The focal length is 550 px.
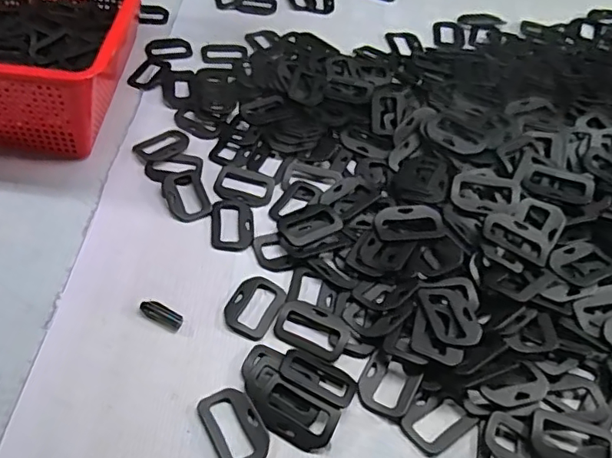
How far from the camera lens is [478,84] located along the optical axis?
2.474 ft

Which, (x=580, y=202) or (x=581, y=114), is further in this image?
(x=581, y=114)

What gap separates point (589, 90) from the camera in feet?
2.489

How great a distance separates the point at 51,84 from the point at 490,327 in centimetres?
44.1

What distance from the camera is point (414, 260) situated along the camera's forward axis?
1.795 feet

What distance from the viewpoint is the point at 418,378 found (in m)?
0.475

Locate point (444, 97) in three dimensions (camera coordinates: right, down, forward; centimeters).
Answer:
(14.9, -14.9, 69.6)

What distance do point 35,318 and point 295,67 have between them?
1.430ft

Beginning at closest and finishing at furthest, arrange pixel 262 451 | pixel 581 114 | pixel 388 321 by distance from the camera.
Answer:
pixel 262 451, pixel 388 321, pixel 581 114

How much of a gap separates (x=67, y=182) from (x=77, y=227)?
7.0 centimetres

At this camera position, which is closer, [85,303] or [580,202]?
[85,303]

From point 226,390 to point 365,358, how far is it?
0.122m

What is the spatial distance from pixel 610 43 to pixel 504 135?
0.360m

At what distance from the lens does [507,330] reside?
1.691 feet

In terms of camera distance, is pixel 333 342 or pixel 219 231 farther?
pixel 219 231

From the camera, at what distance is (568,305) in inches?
21.42

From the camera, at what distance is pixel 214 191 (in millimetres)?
577

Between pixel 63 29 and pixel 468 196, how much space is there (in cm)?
49.3

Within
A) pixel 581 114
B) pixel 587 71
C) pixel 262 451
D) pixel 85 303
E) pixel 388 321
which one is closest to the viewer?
pixel 262 451

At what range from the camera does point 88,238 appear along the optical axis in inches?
19.85

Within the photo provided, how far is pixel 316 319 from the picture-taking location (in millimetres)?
499

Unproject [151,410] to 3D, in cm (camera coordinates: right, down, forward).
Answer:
(-12.1, 14.3, 41.1)

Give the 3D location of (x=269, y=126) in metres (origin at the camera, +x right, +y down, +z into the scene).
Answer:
(-0.048, -0.118, 0.650)
